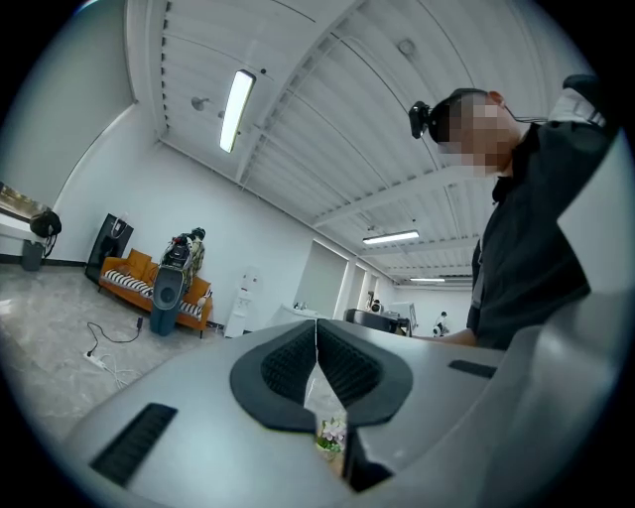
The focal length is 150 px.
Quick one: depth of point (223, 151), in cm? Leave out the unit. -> 215.6
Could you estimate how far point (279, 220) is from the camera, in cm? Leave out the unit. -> 329.6
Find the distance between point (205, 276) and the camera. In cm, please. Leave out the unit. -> 231.9
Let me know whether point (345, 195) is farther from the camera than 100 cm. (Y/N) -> Y
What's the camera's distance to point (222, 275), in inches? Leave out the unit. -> 98.4
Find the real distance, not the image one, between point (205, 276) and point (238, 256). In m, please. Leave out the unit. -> 0.714
